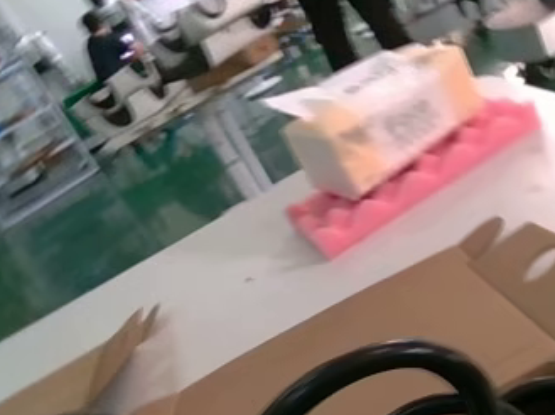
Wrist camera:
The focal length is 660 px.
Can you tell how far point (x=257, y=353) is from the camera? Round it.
About 49 centimetres
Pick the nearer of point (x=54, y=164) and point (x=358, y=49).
Point (x=358, y=49)
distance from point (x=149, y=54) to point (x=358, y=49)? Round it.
About 127 centimetres
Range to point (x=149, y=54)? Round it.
About 200 centimetres
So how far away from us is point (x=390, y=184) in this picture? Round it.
About 58 centimetres
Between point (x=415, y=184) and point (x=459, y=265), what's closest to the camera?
Point (x=459, y=265)
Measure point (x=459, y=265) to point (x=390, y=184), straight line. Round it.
About 16 centimetres
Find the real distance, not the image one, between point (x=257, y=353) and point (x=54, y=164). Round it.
About 625 centimetres
